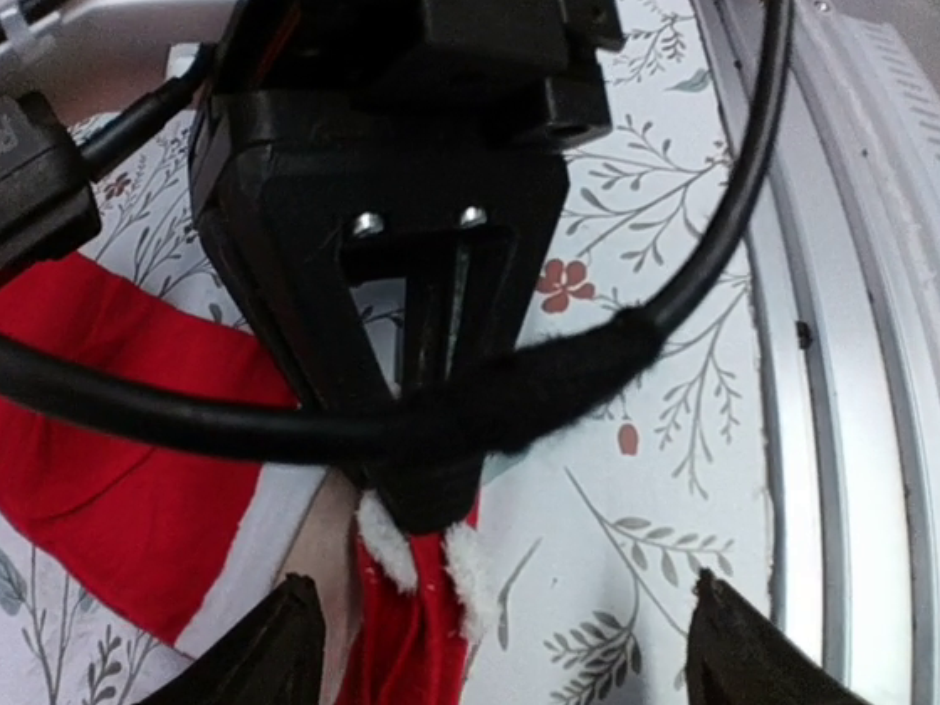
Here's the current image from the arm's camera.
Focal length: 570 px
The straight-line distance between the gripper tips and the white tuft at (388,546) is 3 cm.
